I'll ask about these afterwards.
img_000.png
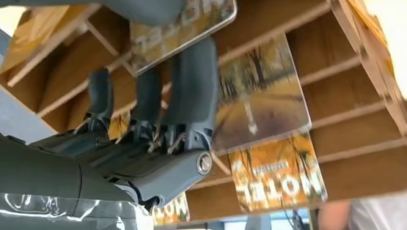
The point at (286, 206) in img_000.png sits 21.2 cm from the camera.
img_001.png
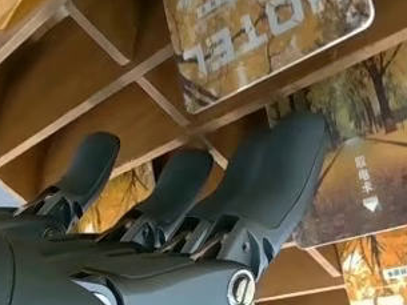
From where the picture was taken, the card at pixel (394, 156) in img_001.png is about 15.1 cm away.
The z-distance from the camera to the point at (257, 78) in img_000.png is 18.2 cm.
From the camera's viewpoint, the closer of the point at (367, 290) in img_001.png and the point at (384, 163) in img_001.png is the point at (384, 163) in img_001.png.
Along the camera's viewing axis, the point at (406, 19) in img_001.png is 12.9 cm out.
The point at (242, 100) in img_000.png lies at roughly 18.6 cm from the camera.
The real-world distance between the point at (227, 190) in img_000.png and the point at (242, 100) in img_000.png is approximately 11.4 cm.
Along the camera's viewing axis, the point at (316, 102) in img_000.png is 19.1 cm out.
